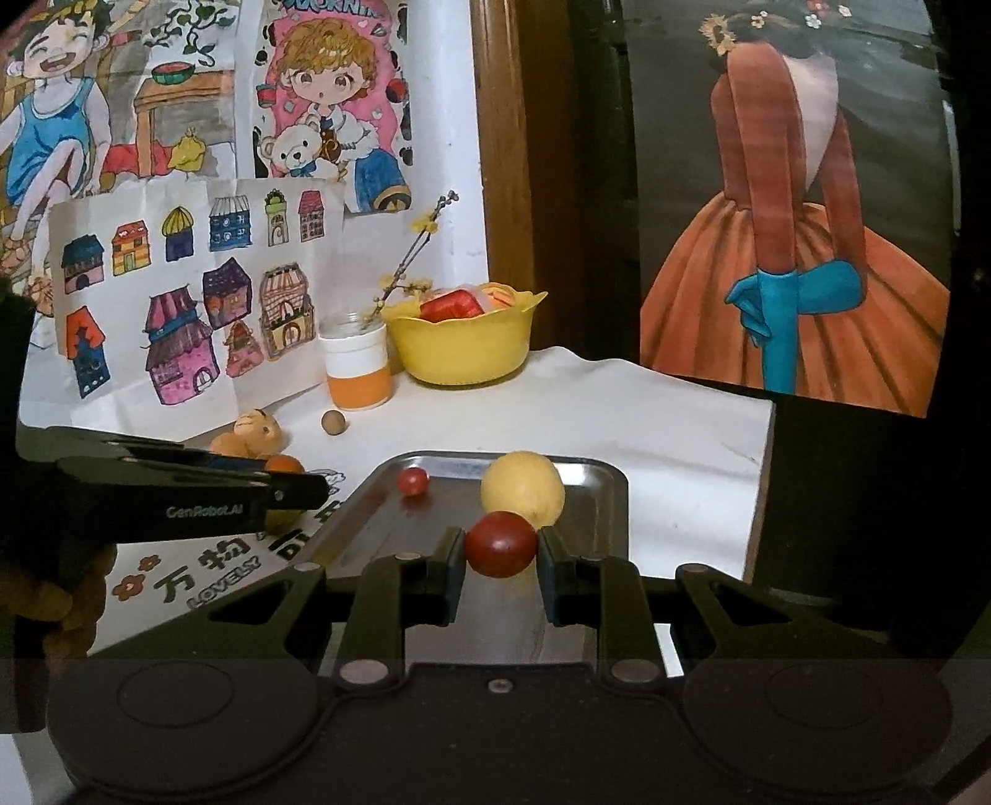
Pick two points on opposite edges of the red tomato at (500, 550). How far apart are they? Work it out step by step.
Actual span ≈ 1.9 cm
Edge pixels: (500, 511), (500, 578)
Apparent span = 578 - 511 = 67 px
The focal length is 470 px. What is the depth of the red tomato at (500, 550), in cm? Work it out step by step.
Distance from the camera = focal length · actual span / apparent span = 470 · 1.9 / 67 = 13.3 cm
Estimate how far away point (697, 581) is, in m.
0.082
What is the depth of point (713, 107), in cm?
58.0
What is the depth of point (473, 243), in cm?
69.2
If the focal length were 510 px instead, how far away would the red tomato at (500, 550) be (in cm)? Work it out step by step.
Distance from the camera = focal length · actual span / apparent span = 510 · 1.9 / 67 = 14.5 cm
